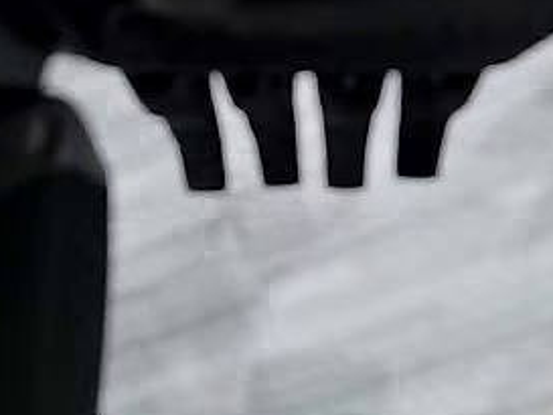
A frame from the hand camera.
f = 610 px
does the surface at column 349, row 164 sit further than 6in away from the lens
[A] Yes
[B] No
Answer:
A
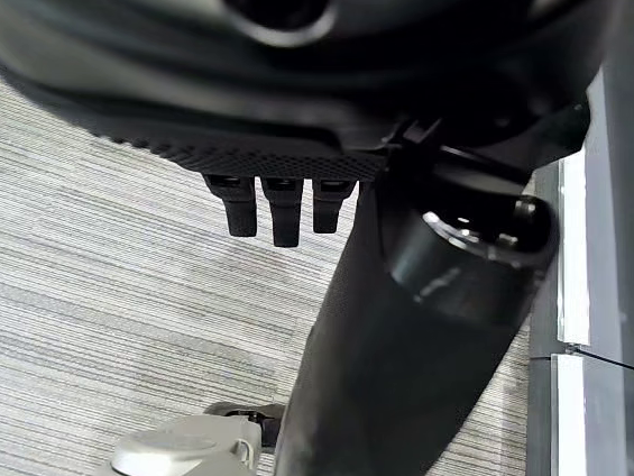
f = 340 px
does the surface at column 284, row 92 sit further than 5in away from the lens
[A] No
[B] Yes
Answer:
A
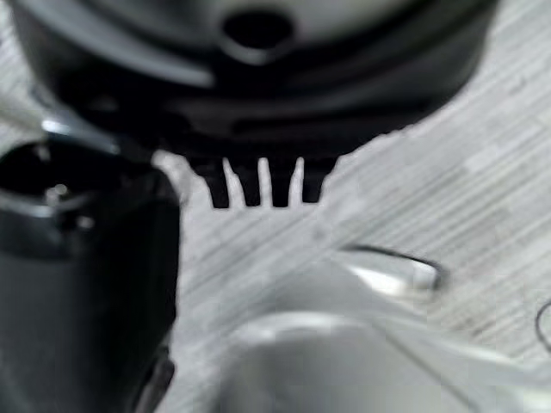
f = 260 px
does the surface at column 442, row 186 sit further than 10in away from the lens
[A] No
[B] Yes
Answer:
B
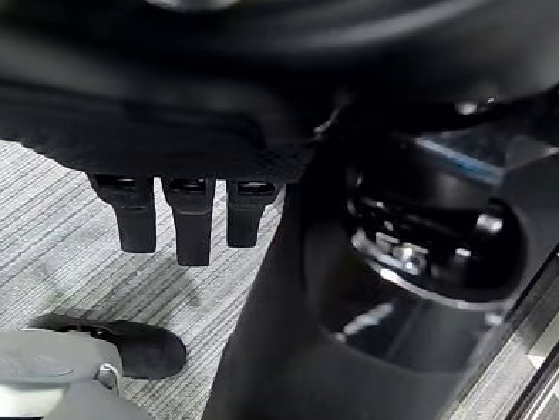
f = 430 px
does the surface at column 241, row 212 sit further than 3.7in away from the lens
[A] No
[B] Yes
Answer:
B
